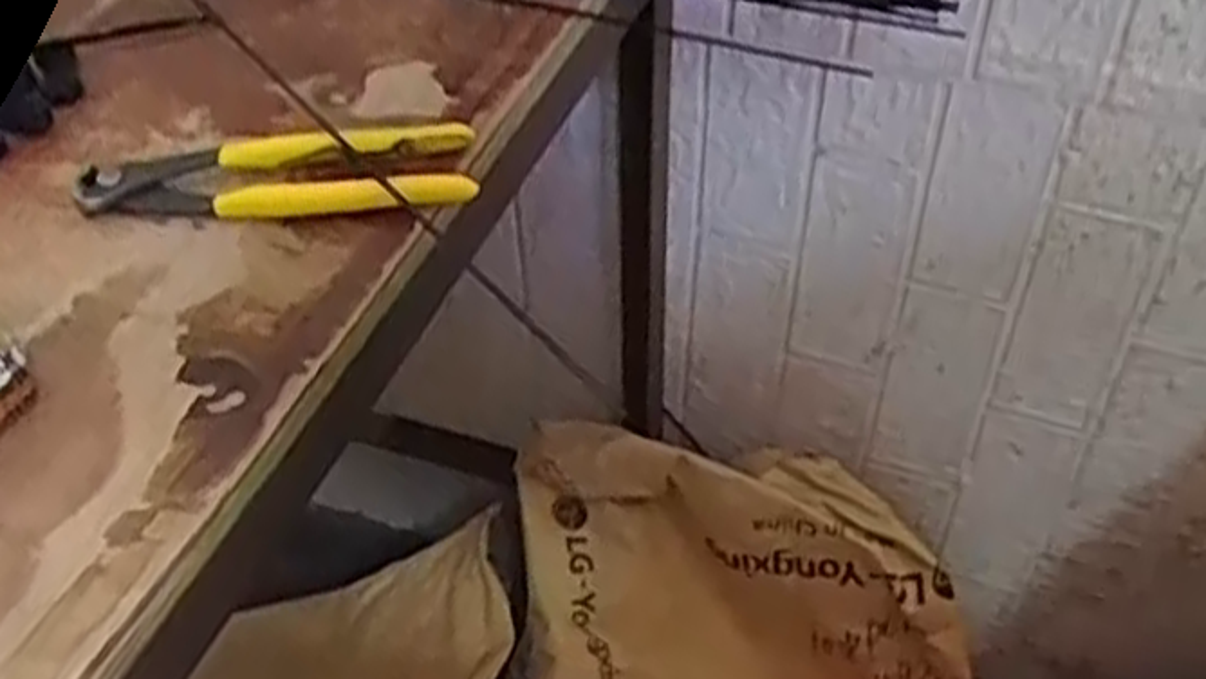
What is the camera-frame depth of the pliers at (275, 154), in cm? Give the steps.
Edges: (78, 208), (471, 177)
Actual size across the line of sight ≈ 16.8 cm
Size in pixels = √((471 − 78)² + (208 − 177)²) = 394 px
Focal length ≈ 1280 px
Distance from the camera = focal length × actual size / size in pixels = 1280 × 16.8 / 394 = 54.6 cm
